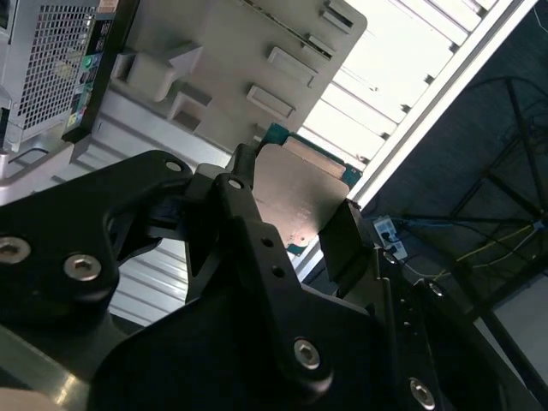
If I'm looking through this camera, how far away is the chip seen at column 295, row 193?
14.4 cm

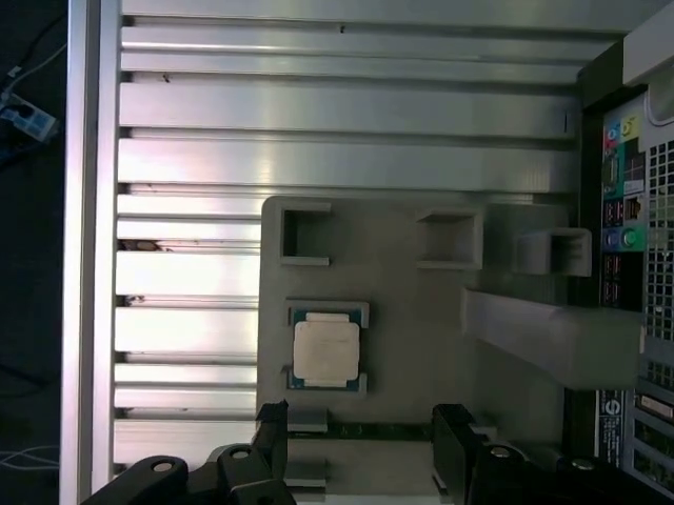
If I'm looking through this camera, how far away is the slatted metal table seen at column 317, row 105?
29.5 cm

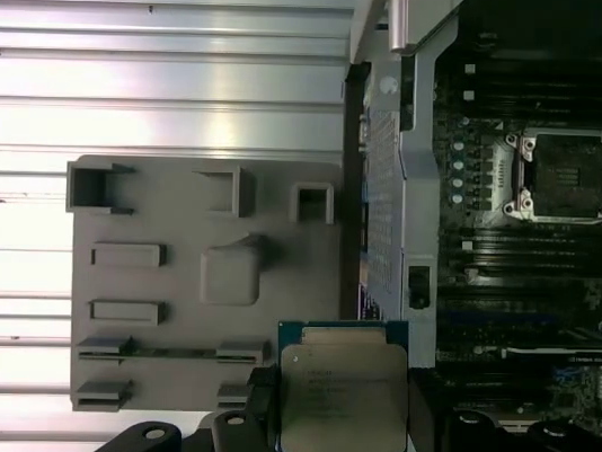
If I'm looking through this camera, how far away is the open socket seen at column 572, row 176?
34.7 cm

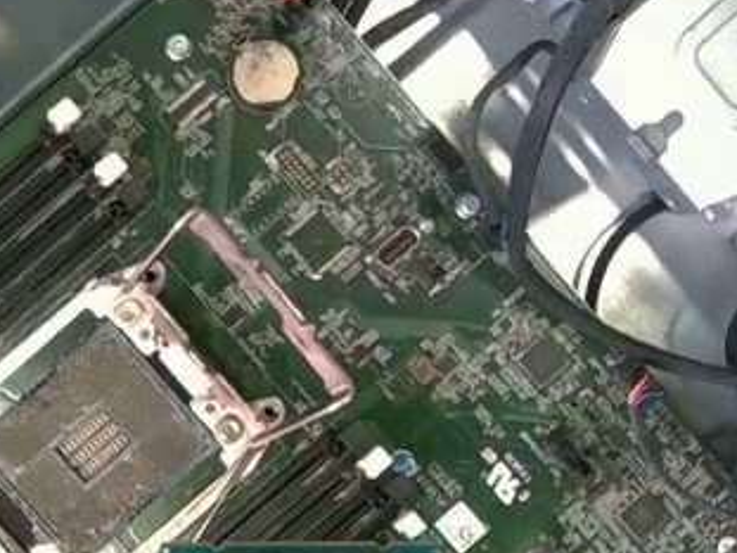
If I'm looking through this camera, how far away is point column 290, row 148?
29.2 cm

